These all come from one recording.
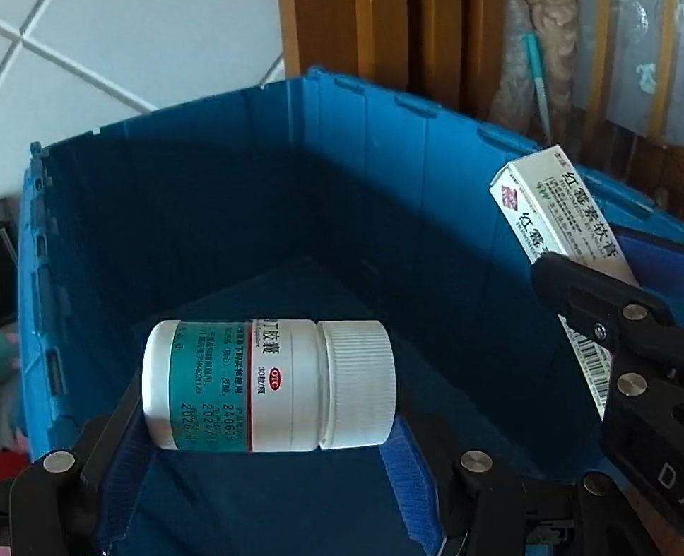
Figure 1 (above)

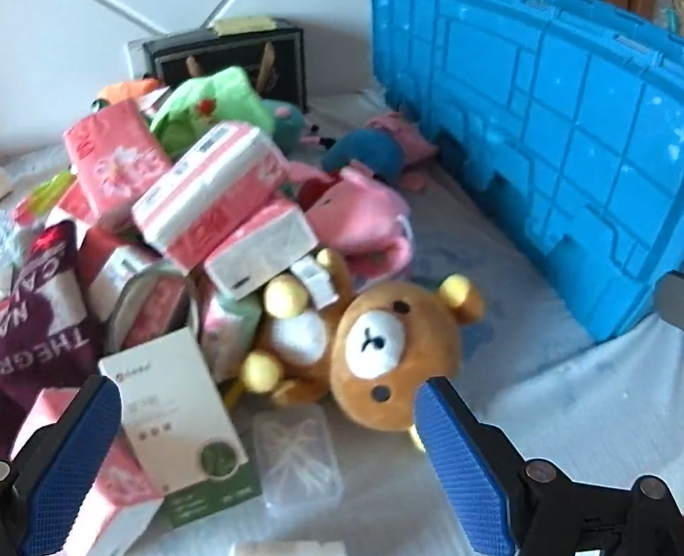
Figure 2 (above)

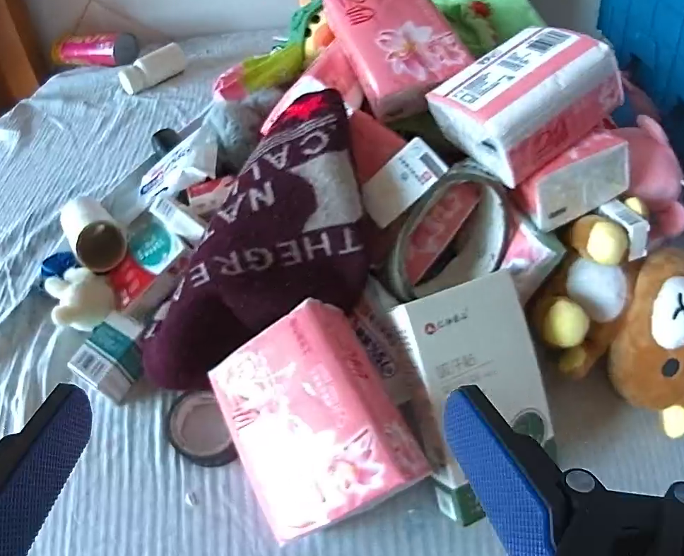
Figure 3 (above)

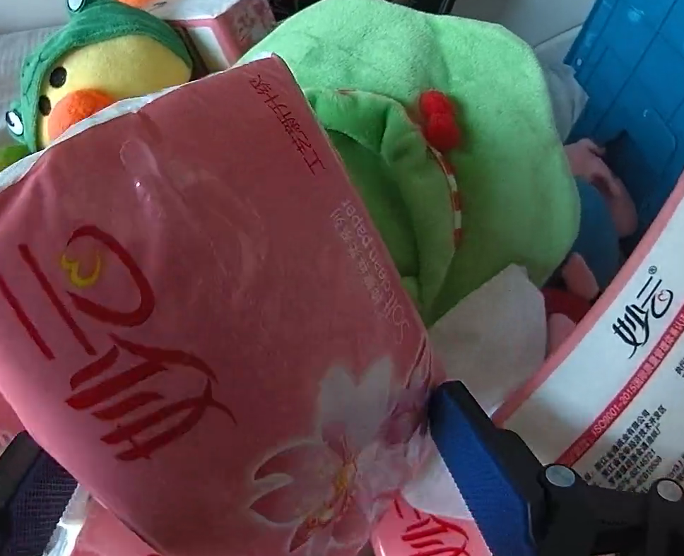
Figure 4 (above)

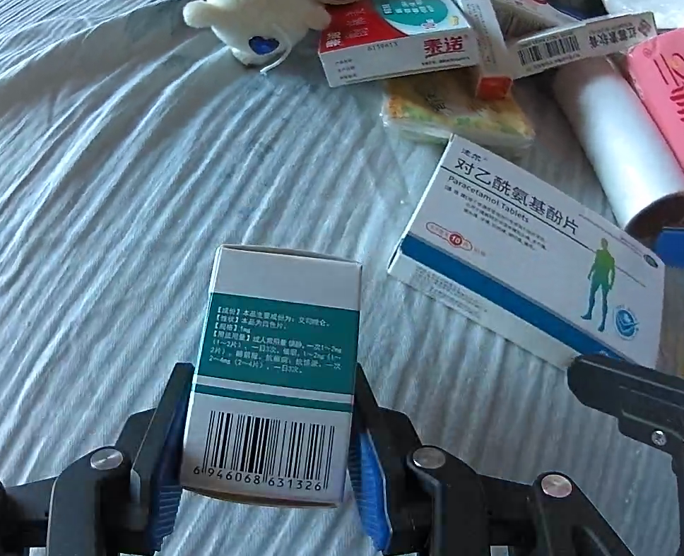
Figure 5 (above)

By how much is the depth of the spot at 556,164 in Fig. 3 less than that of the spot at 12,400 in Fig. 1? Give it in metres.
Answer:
0.208 metres
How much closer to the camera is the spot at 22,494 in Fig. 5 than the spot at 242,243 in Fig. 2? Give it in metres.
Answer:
0.261 metres
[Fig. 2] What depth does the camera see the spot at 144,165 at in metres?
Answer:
Approximately 0.354 metres
